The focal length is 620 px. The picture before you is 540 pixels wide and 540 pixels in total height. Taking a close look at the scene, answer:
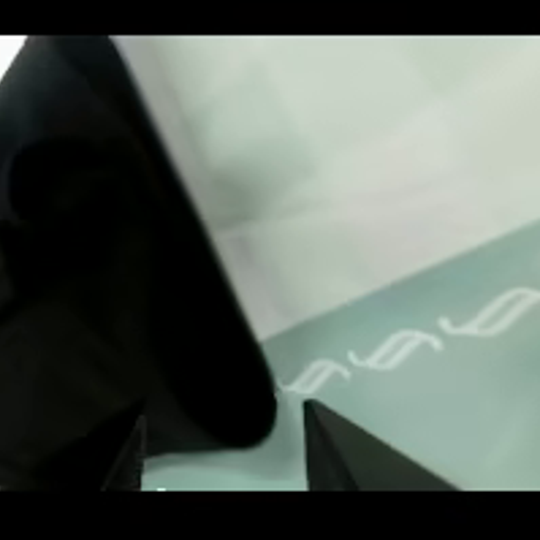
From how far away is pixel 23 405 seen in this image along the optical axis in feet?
1.036

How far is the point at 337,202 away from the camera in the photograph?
0.212 m

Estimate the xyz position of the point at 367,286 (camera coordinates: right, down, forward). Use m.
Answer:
(0.033, 0.006, 0.214)

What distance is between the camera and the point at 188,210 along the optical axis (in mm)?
246

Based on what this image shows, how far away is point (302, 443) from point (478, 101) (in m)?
0.144

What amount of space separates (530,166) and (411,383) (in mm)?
80

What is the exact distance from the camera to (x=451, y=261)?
0.640ft

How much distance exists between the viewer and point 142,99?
0.793 feet

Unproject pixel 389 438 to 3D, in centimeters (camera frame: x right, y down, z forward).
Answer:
(4.3, 6.1, 22.6)

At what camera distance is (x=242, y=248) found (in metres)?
0.240

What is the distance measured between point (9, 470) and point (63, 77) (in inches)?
8.66

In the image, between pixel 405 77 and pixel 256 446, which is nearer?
pixel 405 77

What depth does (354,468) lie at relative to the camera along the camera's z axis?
0.149 m

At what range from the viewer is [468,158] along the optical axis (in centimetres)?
18.4

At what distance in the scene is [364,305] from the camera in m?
0.217

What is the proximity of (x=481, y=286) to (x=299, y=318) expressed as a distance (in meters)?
0.068

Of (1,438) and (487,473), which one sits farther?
(1,438)

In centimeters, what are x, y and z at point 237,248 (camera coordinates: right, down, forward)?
(-1.3, -0.8, 24.1)

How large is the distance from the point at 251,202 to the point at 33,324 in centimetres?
13.6

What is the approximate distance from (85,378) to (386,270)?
161 millimetres
